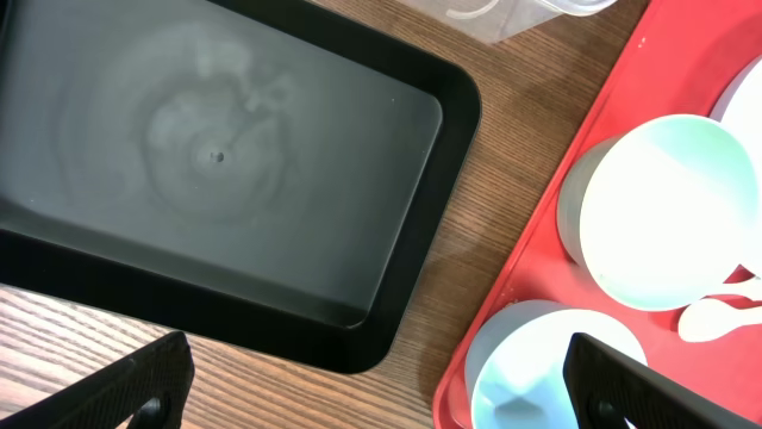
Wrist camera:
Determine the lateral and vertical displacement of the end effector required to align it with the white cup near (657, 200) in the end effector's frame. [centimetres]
It's 20 centimetres right and 4 centimetres down.
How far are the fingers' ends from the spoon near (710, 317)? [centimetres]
approx 32 centimetres
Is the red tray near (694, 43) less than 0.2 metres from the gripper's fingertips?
nope
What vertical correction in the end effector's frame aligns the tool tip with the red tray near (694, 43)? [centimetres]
Move the gripper 6 centimetres up.
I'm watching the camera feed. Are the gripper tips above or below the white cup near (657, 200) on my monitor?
In the image, the gripper tips are below the white cup near (657, 200).
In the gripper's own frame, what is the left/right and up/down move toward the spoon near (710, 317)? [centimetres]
The gripper should go 25 centimetres right and 13 centimetres down.
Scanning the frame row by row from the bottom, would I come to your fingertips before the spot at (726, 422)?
Nope.
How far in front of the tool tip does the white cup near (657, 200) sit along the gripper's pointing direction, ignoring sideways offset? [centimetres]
The white cup near (657, 200): 18 centimetres.
